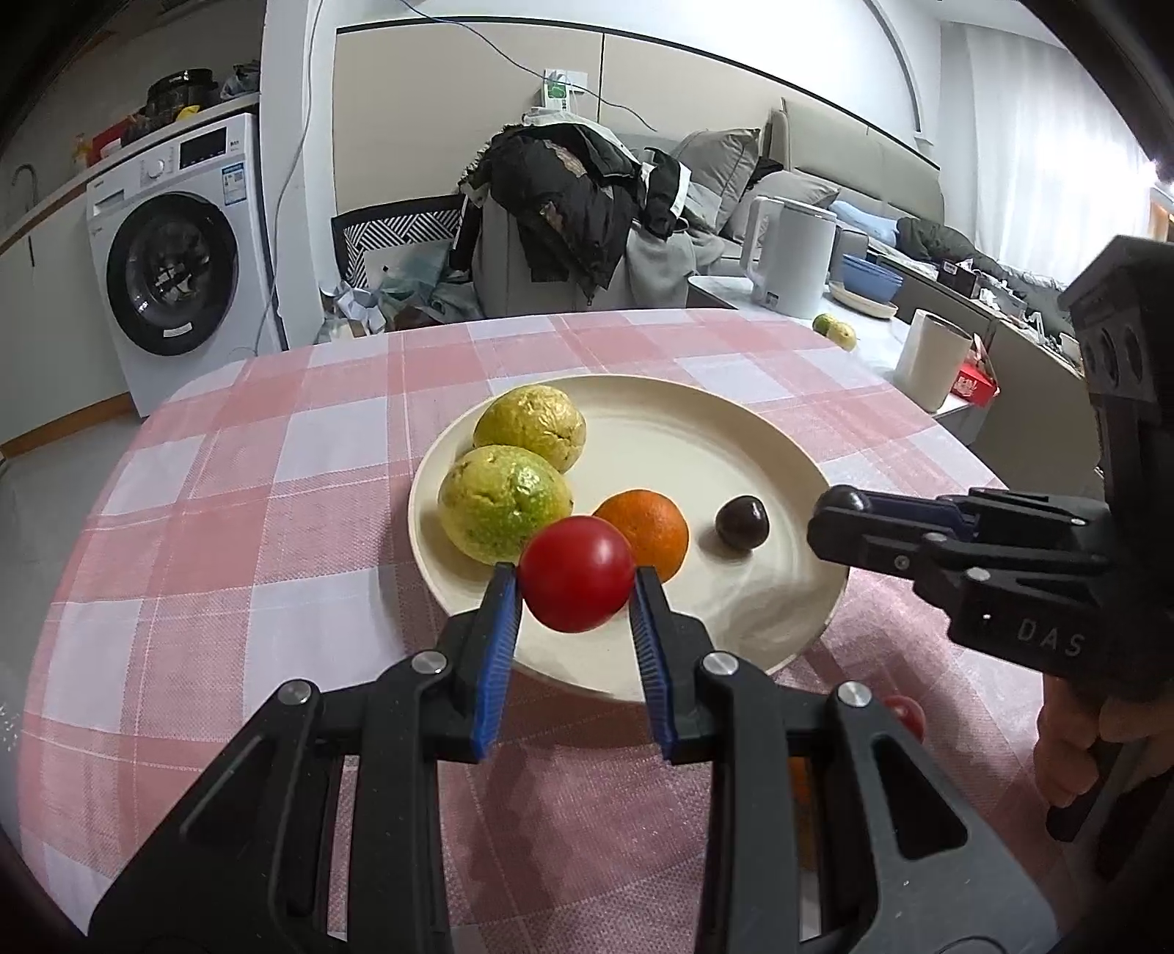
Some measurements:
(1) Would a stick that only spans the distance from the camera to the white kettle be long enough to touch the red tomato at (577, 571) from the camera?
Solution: yes
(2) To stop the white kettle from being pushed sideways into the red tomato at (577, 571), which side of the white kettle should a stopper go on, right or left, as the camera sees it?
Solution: left
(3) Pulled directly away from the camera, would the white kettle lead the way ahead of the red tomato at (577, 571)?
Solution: yes
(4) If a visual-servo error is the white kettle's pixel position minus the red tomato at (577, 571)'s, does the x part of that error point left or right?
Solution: right
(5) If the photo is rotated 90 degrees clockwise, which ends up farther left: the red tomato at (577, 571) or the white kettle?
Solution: the red tomato
